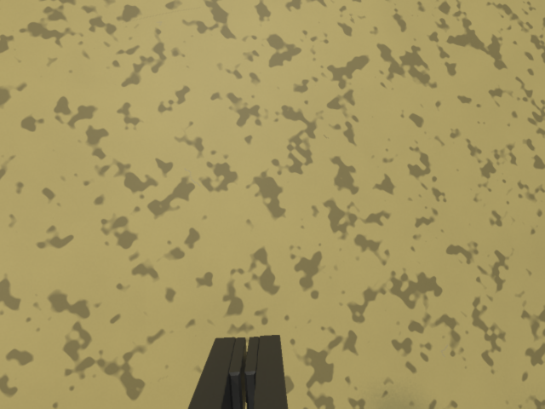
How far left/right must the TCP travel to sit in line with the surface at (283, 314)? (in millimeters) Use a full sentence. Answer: For the fingers to line up with the surface at (283, 314), the hand should shift 10 millimeters right.
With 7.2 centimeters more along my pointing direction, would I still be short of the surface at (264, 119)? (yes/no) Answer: Yes
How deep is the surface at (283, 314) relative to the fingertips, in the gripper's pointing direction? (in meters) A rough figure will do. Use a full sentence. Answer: The approach-axis offset between the TCP and the surface at (283, 314) is 0.11 meters.
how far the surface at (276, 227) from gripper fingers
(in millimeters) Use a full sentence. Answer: Measured from the fingertips, the surface at (276, 227) is 126 millimeters away.
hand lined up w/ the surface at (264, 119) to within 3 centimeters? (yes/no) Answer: No
